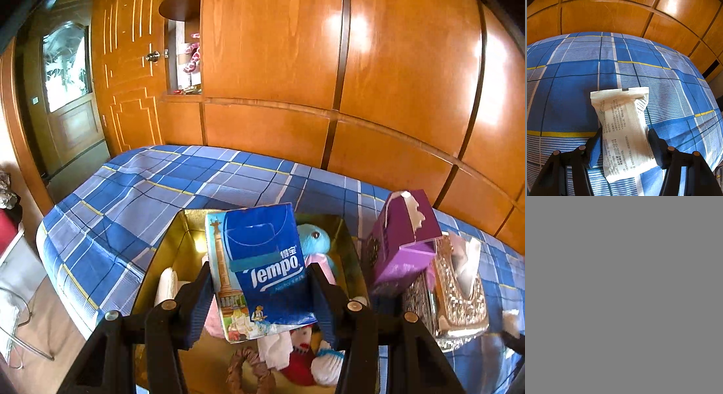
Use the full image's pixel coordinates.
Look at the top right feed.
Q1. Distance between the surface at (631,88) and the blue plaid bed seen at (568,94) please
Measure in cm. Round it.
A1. 10

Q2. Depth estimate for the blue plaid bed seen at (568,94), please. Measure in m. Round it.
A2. 0.13

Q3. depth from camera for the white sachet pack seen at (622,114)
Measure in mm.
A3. 111

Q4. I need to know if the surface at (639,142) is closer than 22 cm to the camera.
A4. Yep

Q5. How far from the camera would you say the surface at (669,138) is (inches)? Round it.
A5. 5

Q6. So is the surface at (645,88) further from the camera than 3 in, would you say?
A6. Yep

